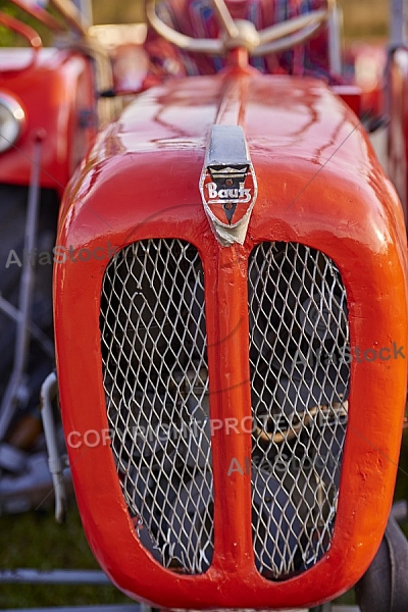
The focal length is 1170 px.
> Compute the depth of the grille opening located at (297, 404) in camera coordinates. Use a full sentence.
The range from the camera to the grille opening located at (297, 404) is 1.54 meters.
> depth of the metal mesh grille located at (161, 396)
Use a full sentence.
The picture puts the metal mesh grille located at (161, 396) at a depth of 1.55 meters.
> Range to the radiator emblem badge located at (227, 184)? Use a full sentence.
The radiator emblem badge located at (227, 184) is at a depth of 1.41 meters.
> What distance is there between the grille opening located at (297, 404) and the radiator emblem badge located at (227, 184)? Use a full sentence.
Taking depth into account, the grille opening located at (297, 404) and the radiator emblem badge located at (227, 184) are 0.32 meters apart.
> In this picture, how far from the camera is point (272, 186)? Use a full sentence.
The range from the camera to point (272, 186) is 1.46 meters.
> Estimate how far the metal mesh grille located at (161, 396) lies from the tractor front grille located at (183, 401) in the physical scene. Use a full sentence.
The metal mesh grille located at (161, 396) lies at a distance from the tractor front grille located at (183, 401) of about 0.03 meters.
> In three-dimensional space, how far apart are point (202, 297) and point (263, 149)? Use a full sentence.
Taking depth into account, point (202, 297) and point (263, 149) are 0.21 meters apart.
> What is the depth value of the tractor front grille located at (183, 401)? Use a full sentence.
The depth of the tractor front grille located at (183, 401) is 1.54 meters.
